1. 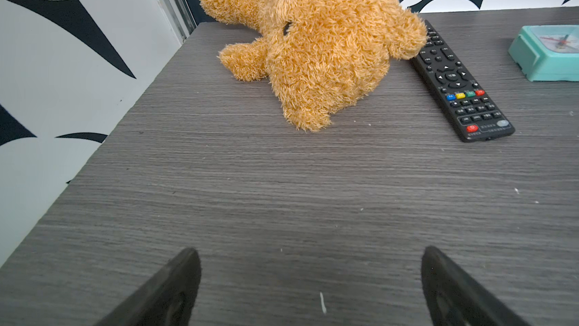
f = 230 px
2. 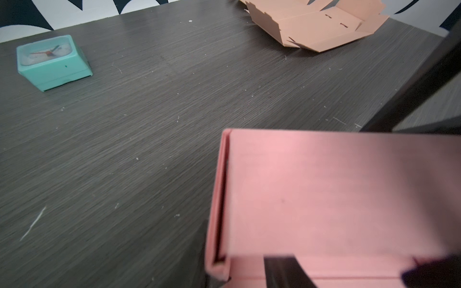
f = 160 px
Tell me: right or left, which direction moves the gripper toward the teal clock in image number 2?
left
